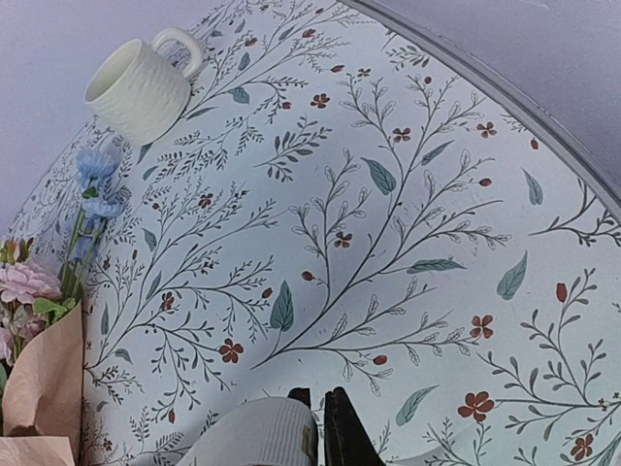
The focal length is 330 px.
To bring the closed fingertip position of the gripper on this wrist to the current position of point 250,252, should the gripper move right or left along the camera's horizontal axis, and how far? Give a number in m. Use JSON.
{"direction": "left", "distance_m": 0.046}

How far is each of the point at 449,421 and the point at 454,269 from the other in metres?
0.09

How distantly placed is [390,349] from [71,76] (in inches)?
21.20

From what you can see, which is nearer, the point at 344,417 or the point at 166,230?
the point at 344,417

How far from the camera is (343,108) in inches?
9.90

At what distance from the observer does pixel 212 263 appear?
0.803 ft

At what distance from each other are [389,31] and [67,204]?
45.3 centimetres

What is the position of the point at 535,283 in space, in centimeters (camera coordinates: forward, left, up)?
(16.1, -13.0, -3.1)

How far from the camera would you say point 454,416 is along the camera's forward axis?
15.3 cm

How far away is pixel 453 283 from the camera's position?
0.18 metres

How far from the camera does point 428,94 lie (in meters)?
0.23

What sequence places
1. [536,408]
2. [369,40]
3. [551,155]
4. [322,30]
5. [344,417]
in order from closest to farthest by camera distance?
[344,417] < [536,408] < [551,155] < [369,40] < [322,30]

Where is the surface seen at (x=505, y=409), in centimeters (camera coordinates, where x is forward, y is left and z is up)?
(14.4, -10.8, -10.0)

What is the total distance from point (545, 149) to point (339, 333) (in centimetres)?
18.6

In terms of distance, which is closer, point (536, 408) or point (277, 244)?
point (536, 408)

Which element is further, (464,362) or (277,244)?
(277,244)

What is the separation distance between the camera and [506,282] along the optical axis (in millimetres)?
168

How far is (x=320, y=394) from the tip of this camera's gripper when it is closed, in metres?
0.10

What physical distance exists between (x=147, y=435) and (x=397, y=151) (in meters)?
0.30

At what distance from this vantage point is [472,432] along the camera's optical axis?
0.480 ft

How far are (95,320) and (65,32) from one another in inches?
15.37

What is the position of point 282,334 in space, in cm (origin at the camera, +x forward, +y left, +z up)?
(20.6, 1.9, -6.7)

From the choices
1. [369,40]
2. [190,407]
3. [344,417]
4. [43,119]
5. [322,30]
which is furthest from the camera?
[43,119]

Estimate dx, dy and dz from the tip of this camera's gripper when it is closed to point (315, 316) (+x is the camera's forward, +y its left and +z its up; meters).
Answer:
(0.110, -0.001, -0.001)

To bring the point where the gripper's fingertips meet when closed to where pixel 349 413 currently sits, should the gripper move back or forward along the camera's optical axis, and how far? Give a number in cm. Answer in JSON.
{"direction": "back", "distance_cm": 1.8}

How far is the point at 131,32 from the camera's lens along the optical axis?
0.37m

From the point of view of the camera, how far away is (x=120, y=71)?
11.88 inches
